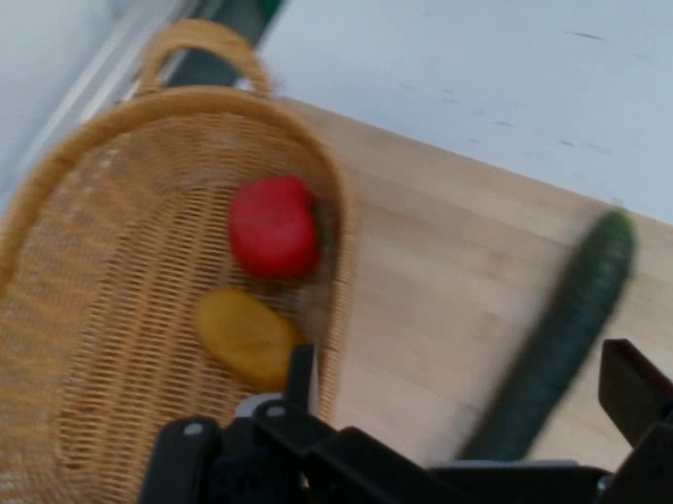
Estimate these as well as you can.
Q1. How far from the camera would you say the spot at <80, 306> is? Round it.
A1. 19 inches.

Q2. Pick the farther one: the long dark cucumber at <557, 348> or the spot at <114, 66>.
A2. The spot at <114, 66>.

Q3. Could you check if the red fruit at <274, 225> is closer to the camera than 40 inches? Answer yes or no.
A3. Yes.

Q4. Compute the depth of the spot at <189, 200> in camera coordinates. Round it.
A4. 21 inches.

Q5. Distance, the red fruit at <274, 225> to the spot at <114, 66>? Round it.
A5. 13 inches.

